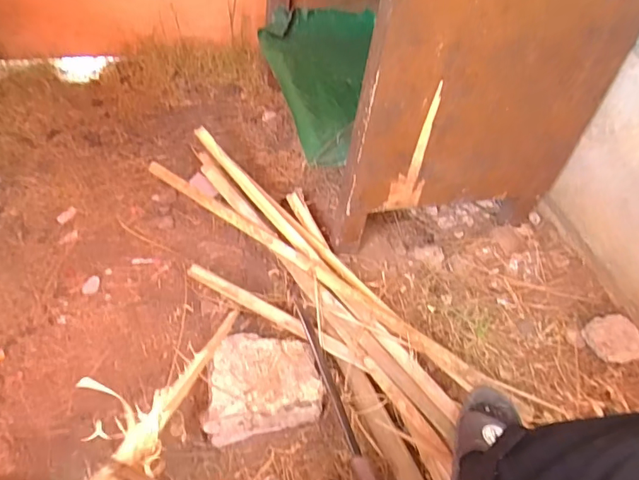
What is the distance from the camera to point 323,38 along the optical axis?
1.463 m

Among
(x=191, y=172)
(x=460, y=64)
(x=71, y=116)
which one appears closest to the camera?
(x=460, y=64)

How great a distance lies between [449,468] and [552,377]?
31.4 centimetres

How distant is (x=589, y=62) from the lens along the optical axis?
0.912 metres

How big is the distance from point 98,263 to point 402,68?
0.781m

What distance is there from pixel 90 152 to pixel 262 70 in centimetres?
63.1

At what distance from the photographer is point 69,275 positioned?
1.060 meters

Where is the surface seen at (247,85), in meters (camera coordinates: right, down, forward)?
(-0.239, -0.513, 1.595)

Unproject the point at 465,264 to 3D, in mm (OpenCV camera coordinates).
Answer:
(347, 58, 1127)

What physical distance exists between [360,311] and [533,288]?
460 millimetres

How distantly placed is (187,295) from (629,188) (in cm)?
97.0

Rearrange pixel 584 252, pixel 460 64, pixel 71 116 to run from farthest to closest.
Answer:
1. pixel 71 116
2. pixel 584 252
3. pixel 460 64

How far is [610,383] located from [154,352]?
0.891 metres

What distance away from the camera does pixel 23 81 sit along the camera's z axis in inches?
60.14

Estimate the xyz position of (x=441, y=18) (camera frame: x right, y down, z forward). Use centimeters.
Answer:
(19.1, -34.5, 74.5)

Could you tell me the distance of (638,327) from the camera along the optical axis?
1.007 m

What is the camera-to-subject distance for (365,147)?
0.883 metres

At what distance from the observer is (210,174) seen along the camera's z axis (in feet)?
3.574

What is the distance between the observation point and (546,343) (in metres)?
0.975

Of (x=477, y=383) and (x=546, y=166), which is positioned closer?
(x=477, y=383)

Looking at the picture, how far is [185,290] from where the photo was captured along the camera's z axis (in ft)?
3.350

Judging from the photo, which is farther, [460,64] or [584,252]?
[584,252]

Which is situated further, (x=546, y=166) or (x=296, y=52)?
(x=296, y=52)
